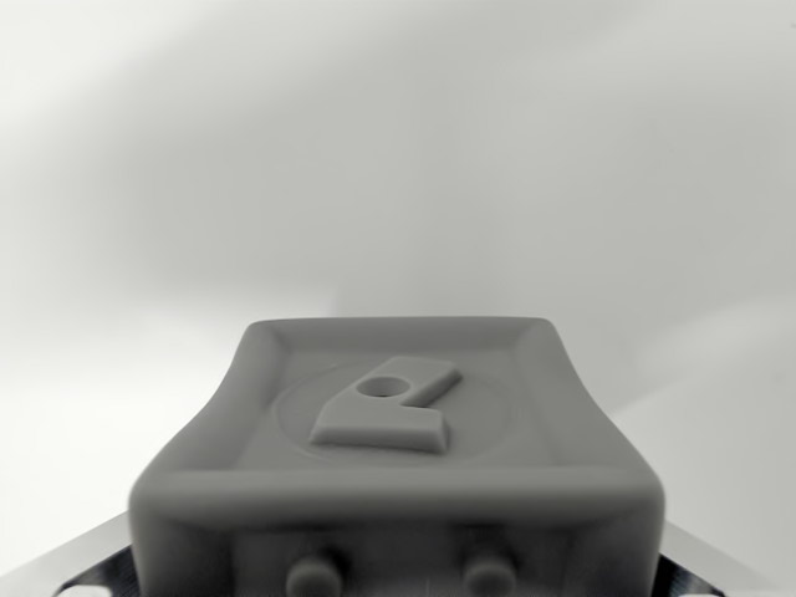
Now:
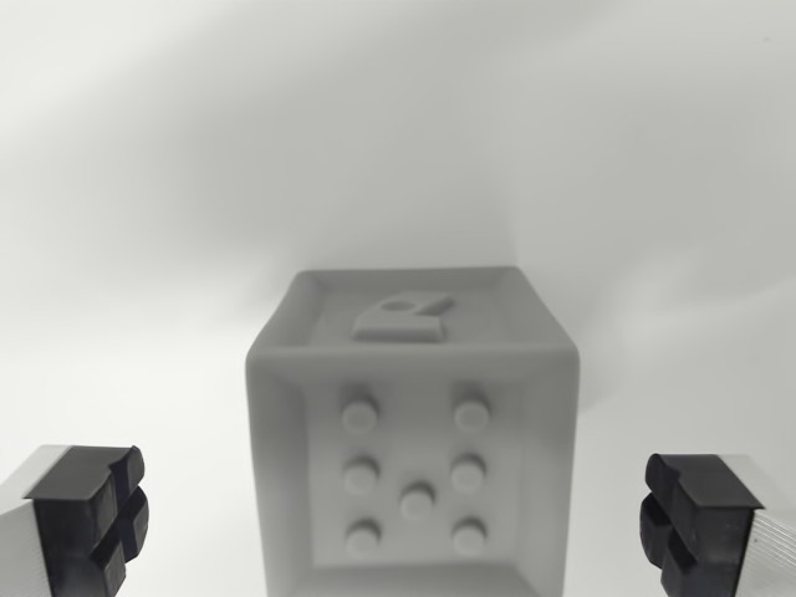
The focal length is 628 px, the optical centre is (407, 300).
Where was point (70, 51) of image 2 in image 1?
[22, 39]
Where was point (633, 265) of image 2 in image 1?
[647, 275]
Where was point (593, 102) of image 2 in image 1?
[604, 95]
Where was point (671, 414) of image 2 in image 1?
[686, 437]
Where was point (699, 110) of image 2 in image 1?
[721, 103]
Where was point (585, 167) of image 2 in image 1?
[594, 166]
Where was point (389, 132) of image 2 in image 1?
[377, 128]
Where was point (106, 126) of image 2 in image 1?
[63, 122]
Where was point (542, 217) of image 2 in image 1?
[547, 221]
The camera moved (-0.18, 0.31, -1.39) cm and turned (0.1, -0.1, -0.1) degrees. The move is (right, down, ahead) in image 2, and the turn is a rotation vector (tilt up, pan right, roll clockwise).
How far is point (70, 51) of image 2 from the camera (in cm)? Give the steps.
Same point in image 1: (22, 39)
Lens distortion: small
Corrected for the turn = (22, 39) rotated by (-0.1, 0.1, 0.1) degrees = (24, 40)
Parallax in x = 24 − 70 = -46 px
Pixels from centre = 24 − 407 = -383 px
Depth = (focal length × move right − pixels from centre × move ahead) / parallax = (628 × (-0.18) − (-383) × (-1.39)) / (-46) = (-113.04 − 532.37) / (-46) = -645.41 / (-46) = 14.0 cm
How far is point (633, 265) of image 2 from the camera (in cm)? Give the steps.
Same point in image 1: (647, 275)
Lens distortion: small
Corrected for the turn = (647, 275) rotated by (-0.1, 0.1, 0.1) degrees = (648, 277)
Parallax in x = 648 − 633 = 15 px
Pixels from centre = 648 − 407 = 241 px
Depth = (focal length × move right − pixels from centre × move ahead) / parallax = (628 × (-0.18) − 241 × (-1.39)) / 15 = (-113.04 − (-334.99)) / 15 = 221.95 / 15 = 14.8 cm
